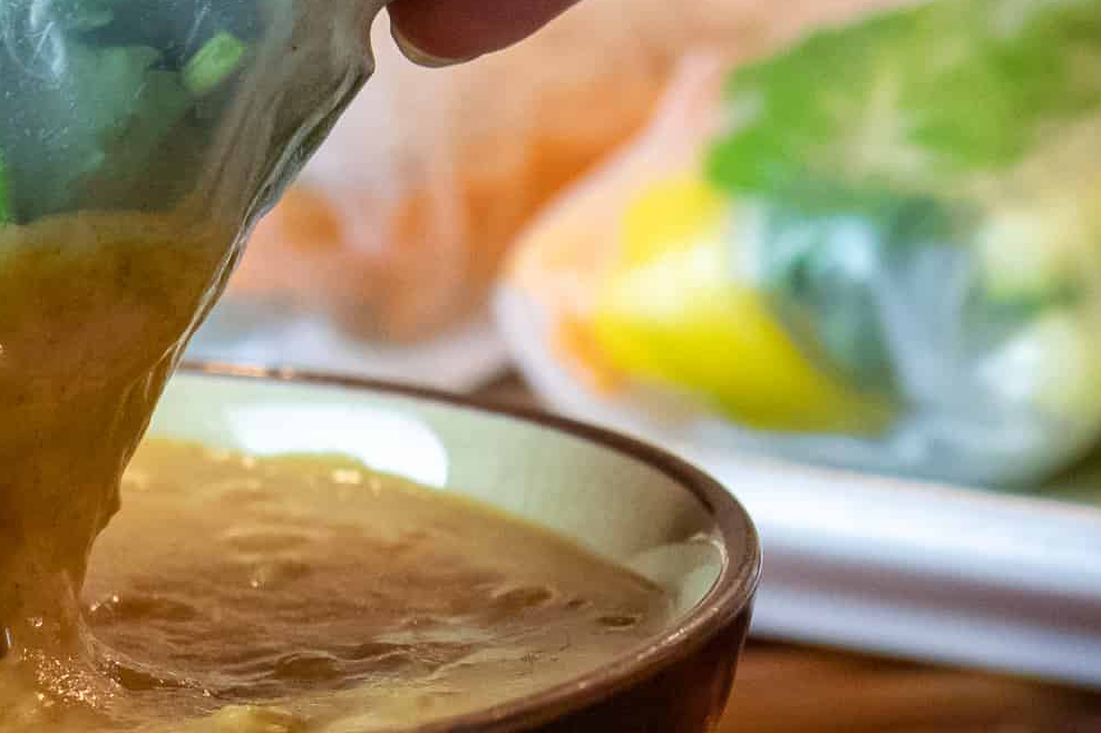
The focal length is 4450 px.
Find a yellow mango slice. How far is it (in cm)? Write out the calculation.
Position in the image: (707, 319)
Opposite edges: (620, 225), (814, 428)
Size in the image = √((814 - 620)² + (428 - 225)²) = 281 px
Actual size ≈ 2.5 cm
Distance from the camera = focal length × actual size / size in the image = 4450 × 2.5 / 281 = 39.6 cm
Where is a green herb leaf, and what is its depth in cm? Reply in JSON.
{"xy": [981, 56], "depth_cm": 40.7}
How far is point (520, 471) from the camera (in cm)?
30.7
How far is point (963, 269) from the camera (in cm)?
39.0
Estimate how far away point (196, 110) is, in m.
0.271
